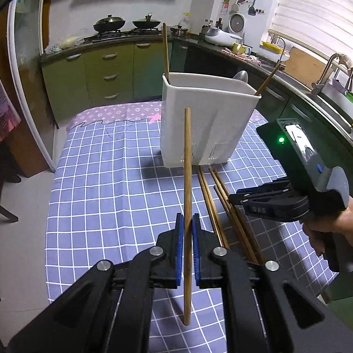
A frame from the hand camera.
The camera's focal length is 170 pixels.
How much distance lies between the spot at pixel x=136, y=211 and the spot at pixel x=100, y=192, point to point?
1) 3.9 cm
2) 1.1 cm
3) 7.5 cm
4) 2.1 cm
3
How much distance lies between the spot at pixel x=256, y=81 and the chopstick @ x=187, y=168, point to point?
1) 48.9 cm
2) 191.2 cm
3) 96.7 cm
3
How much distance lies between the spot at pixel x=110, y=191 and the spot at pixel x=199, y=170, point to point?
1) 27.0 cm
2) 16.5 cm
2
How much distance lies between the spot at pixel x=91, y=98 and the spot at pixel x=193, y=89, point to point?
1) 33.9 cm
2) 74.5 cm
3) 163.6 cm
3
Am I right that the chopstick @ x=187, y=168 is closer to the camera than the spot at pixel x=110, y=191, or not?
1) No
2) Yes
2
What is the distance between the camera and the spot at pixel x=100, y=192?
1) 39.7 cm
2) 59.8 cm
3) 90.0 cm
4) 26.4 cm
4
